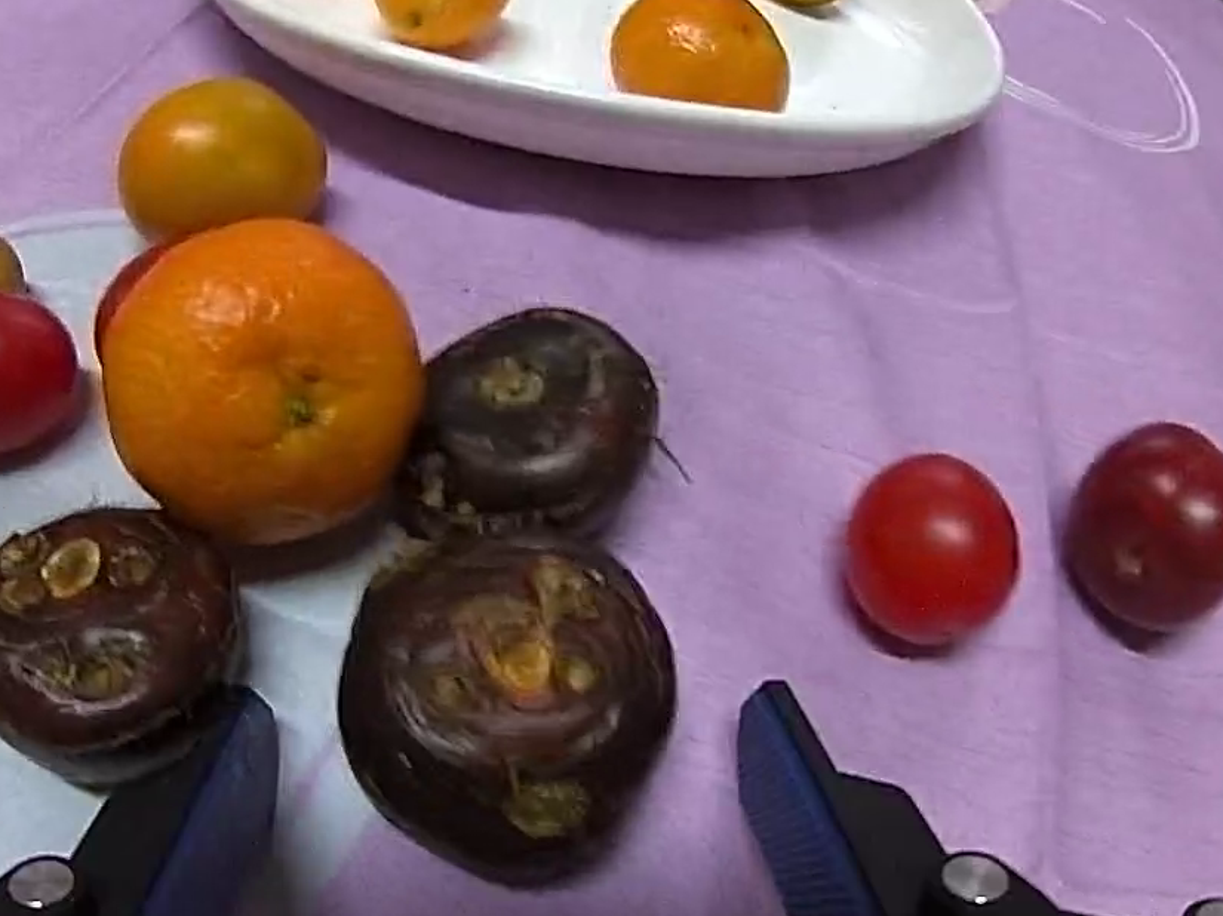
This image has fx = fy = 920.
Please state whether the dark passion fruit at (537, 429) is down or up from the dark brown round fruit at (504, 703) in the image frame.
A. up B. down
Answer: A
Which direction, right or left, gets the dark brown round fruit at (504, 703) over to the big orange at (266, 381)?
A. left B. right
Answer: A
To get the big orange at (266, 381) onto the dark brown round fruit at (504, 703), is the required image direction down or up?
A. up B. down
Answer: B
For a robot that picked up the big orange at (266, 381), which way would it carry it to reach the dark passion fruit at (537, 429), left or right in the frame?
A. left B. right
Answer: B
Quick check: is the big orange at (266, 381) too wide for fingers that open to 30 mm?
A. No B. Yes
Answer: B
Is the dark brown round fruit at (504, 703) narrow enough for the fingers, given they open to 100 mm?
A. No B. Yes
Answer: B
